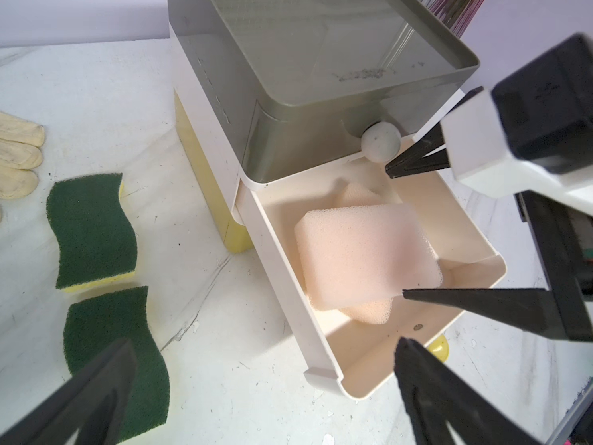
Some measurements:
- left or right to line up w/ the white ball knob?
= right
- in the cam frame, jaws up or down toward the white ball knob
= up
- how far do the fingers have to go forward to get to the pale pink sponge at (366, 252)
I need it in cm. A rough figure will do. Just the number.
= 11
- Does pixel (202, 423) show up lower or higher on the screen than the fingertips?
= lower
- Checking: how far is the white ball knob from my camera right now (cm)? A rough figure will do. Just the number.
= 20
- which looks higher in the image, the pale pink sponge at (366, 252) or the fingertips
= the pale pink sponge at (366, 252)
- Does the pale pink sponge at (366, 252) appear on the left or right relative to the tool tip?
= right
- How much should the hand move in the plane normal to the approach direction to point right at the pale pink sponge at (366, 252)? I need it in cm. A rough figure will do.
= right by 8; down by 4
